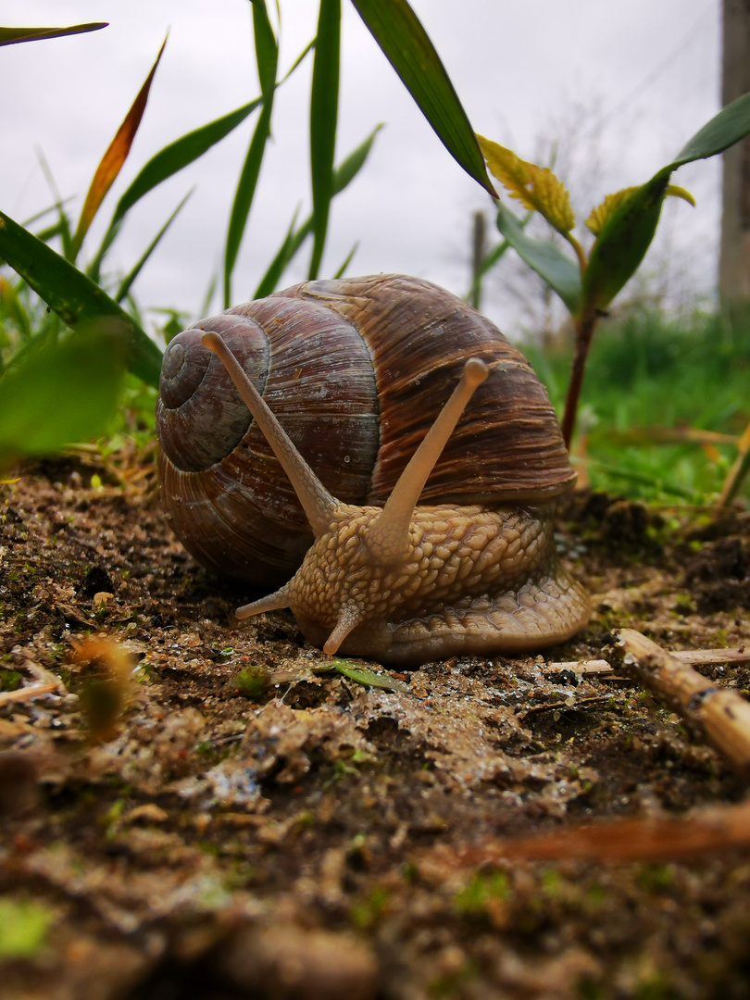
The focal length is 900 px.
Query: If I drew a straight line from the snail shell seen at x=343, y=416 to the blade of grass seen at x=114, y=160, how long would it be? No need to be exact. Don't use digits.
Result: four centimetres
